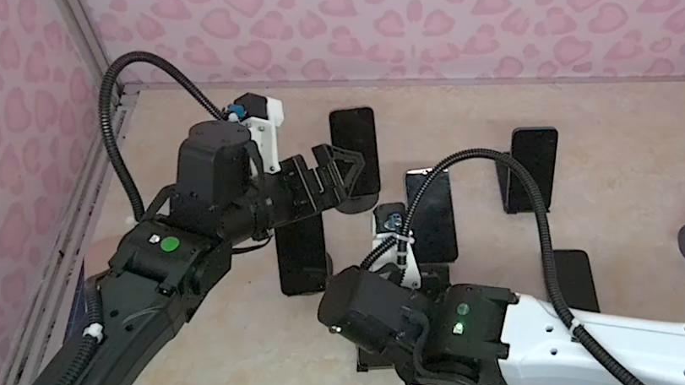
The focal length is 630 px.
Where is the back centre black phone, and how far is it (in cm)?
(354, 127), 98.7 cm
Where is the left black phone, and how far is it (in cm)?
(301, 249), 90.9 cm
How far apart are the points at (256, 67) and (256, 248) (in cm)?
63.8
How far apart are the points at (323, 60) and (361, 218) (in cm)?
34.3
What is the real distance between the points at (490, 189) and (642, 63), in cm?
43.8
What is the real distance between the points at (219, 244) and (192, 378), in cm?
41.3
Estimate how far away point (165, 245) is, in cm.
53.7
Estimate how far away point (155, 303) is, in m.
0.499
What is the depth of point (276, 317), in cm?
93.0
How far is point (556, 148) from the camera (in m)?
0.978
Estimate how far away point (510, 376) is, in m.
0.510
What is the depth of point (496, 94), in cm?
122.1
